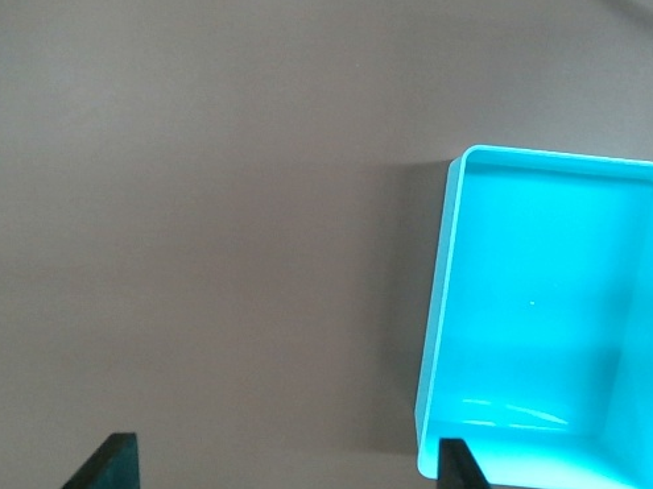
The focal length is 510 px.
Range to the surface at (308,58)? -> 53.1 centimetres.
More than 70 centimetres between the camera and the surface at (215,100)? (Y/N) -> N.
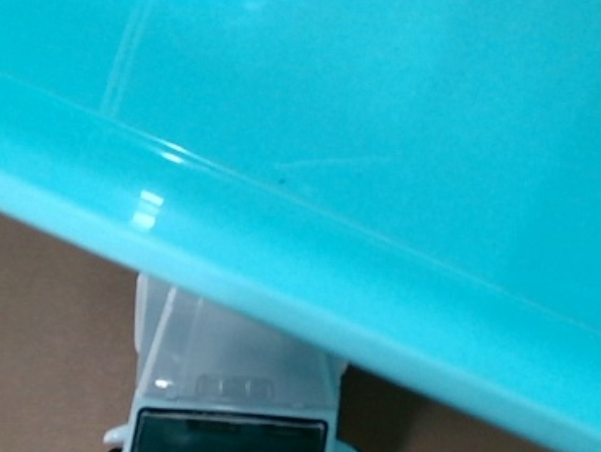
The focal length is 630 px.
Range to the surface at (211,252)? -> 8.4 centimetres.
More than 10 centimetres between the camera and the surface at (21,412)? (Y/N) -> Y.
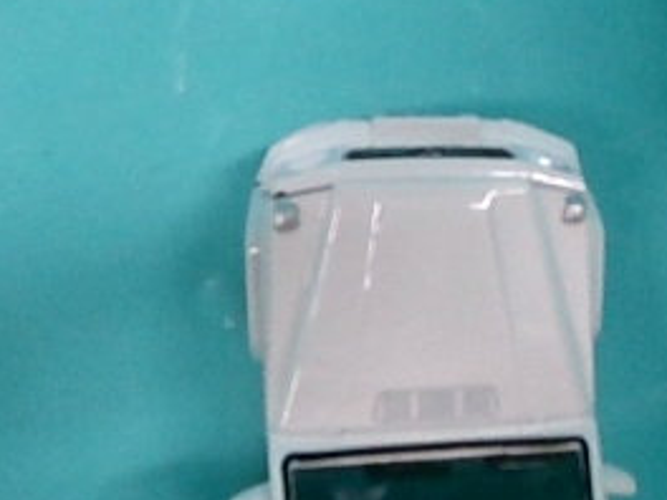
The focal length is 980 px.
Range to the surface at (69,263)? -> 16.5 centimetres.
More than 20 centimetres between the camera and the surface at (584,114)? (Y/N) -> N.
